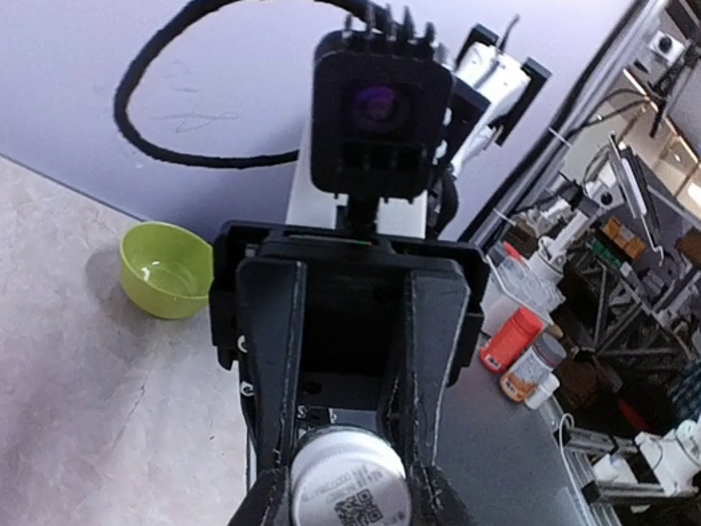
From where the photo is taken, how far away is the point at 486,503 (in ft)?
1.54

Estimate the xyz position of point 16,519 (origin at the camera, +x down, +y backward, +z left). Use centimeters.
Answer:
(16.2, -21.2, 20.7)

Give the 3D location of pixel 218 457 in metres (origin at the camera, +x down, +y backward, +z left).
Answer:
(0.157, -0.350, 0.106)

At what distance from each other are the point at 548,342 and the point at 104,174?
682mm

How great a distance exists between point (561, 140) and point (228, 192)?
475mm

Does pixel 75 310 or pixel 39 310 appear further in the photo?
pixel 75 310

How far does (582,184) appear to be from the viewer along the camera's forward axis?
0.69 m

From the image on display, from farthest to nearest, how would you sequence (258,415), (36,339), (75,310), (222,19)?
1. (222,19)
2. (75,310)
3. (36,339)
4. (258,415)

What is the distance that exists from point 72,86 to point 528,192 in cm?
65.0

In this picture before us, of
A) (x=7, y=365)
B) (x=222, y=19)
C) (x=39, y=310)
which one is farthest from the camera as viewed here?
(x=222, y=19)

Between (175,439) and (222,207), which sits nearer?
(175,439)

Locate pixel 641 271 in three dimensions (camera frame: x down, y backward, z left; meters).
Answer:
(0.080, -3.315, -2.347)

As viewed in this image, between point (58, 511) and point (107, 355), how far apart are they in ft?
0.50

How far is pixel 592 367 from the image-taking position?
112.15 inches

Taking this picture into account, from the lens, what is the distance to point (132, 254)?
0.44 meters

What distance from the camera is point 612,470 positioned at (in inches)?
25.15

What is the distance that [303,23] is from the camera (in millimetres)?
515

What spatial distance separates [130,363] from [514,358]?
1.857ft

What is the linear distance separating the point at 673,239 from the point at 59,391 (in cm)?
400.8

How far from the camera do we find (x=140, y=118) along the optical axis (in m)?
0.55

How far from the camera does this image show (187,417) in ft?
1.20

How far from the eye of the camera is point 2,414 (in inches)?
10.18

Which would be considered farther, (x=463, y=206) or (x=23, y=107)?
(x=463, y=206)
